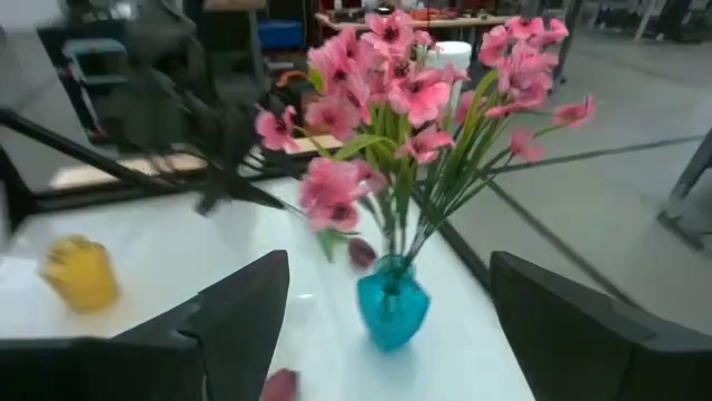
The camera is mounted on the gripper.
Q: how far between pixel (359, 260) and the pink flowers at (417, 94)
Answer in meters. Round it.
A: Close to 0.4 m.
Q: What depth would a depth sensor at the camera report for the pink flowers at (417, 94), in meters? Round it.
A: 0.2 m or so.
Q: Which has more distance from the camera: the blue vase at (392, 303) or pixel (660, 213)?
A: pixel (660, 213)
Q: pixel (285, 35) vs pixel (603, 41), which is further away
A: Pixel (603, 41), it's more distant.
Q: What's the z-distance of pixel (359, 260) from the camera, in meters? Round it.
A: 0.6 m, roughly.
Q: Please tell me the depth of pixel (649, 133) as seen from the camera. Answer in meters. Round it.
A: Depth: 3.0 m.
